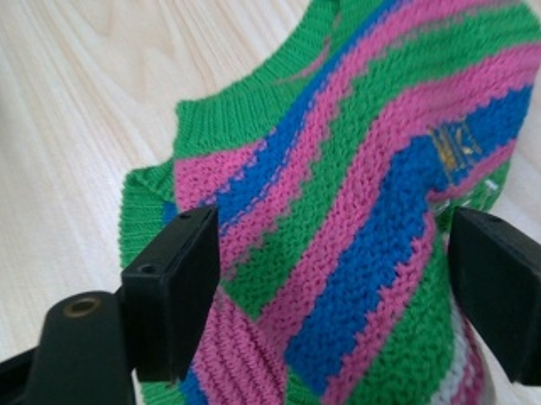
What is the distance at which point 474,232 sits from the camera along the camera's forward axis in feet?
0.263

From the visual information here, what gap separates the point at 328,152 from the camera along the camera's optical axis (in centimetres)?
9.5

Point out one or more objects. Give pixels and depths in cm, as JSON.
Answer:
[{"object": "striped knit", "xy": [362, 169], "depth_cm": 8.9}]

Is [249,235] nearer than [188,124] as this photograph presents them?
Yes

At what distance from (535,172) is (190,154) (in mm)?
127

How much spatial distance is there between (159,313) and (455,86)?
0.100m

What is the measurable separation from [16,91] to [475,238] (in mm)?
207

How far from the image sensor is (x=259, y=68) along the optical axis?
161 mm

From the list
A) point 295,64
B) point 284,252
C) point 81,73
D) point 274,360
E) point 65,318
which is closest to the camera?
point 65,318

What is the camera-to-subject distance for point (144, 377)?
70mm

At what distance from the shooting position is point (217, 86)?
0.164 m

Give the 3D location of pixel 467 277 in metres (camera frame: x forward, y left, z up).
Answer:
(0.083, -0.046, -0.018)

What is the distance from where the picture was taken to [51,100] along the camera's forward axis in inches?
7.04

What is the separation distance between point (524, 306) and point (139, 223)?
12.7 centimetres

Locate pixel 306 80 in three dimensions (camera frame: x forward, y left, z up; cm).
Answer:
(14.1, -1.4, 4.7)

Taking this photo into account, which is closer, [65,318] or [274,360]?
[65,318]

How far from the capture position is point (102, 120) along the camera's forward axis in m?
0.171

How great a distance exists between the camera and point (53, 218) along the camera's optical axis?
0.536ft
